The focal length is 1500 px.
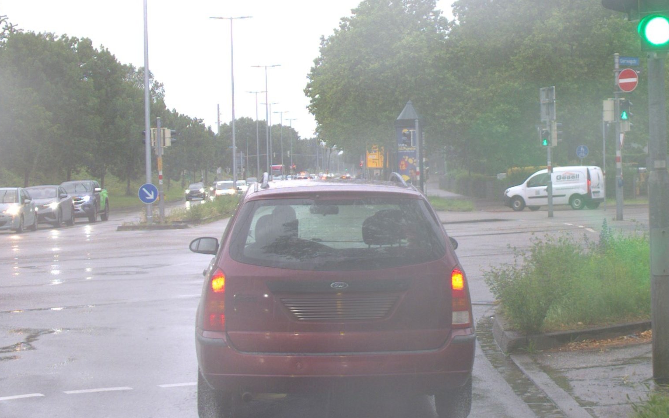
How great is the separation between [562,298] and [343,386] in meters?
4.90

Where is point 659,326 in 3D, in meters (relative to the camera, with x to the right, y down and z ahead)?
(2.82, 1.01, 13.00)

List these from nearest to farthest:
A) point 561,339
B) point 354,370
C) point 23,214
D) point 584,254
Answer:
1. point 354,370
2. point 561,339
3. point 584,254
4. point 23,214

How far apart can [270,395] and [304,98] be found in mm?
1605

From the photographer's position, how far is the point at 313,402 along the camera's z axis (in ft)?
26.6

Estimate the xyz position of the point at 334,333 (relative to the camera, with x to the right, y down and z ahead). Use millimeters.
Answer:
(2, 667, 8125)

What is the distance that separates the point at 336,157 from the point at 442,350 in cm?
120

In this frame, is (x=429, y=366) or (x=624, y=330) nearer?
(x=429, y=366)

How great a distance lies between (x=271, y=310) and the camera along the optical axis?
26.8ft

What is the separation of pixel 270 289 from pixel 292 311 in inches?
6.4

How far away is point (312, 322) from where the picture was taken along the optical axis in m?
8.16

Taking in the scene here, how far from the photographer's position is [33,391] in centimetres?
1075

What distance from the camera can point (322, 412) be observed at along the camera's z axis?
26.6 ft

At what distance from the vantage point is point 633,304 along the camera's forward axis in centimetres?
1314

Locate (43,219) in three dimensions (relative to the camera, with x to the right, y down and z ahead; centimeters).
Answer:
(-963, 34, 4981)

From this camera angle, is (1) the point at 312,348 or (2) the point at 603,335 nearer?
(1) the point at 312,348

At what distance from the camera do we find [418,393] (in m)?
8.10

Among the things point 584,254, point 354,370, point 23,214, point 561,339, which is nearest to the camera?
point 354,370

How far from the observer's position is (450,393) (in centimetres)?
816

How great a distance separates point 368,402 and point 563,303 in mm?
4739

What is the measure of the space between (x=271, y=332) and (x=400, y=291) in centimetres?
74

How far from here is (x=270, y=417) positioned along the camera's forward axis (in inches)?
320
